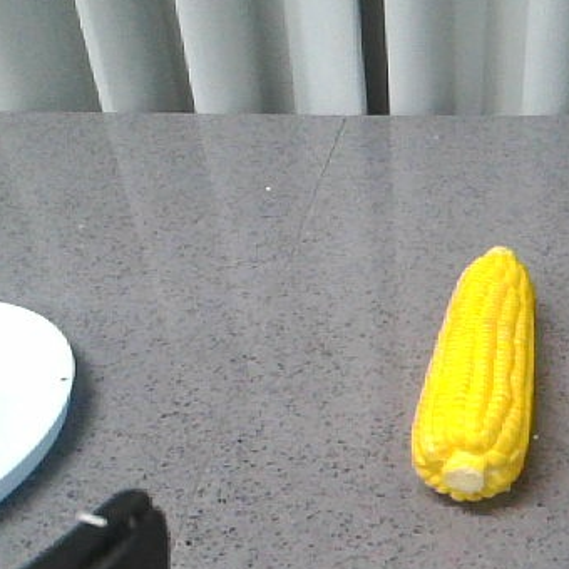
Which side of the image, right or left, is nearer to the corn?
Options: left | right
right
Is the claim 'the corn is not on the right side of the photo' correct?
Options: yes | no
no
